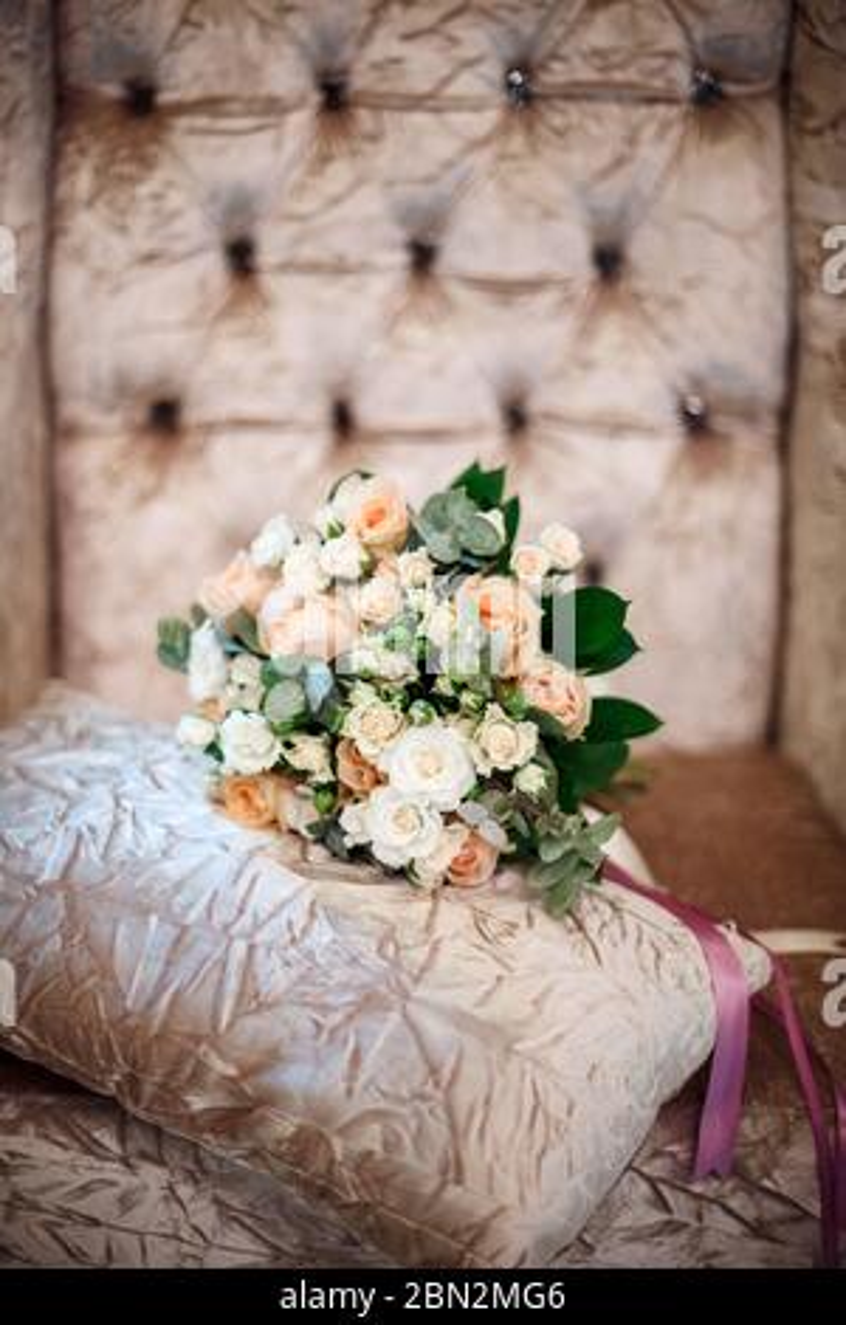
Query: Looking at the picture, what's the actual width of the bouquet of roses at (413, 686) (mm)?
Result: 256 millimeters.
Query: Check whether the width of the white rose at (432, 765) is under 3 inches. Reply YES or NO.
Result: YES.
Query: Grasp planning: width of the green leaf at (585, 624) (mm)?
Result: 40 millimeters.
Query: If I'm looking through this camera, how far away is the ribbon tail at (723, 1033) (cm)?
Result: 110.3 centimeters.
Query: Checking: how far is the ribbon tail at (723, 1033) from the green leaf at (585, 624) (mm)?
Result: 243 millimeters.
